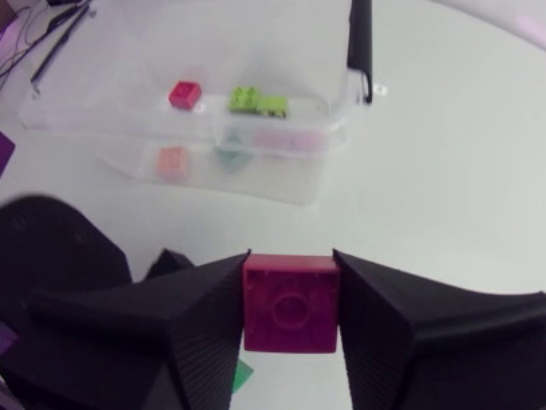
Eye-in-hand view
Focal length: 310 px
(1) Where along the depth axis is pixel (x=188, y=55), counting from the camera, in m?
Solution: 0.32 m, roughly.
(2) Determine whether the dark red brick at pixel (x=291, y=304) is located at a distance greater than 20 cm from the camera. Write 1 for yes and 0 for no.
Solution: 0
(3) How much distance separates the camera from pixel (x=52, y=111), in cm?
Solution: That's 17 cm.
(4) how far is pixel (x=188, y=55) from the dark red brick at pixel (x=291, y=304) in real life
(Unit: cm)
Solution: About 33 cm.
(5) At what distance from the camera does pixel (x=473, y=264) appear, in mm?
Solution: Pixel (x=473, y=264) sits about 261 mm away.
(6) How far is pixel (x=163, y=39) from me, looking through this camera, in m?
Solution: It's roughly 0.30 m from the lens.
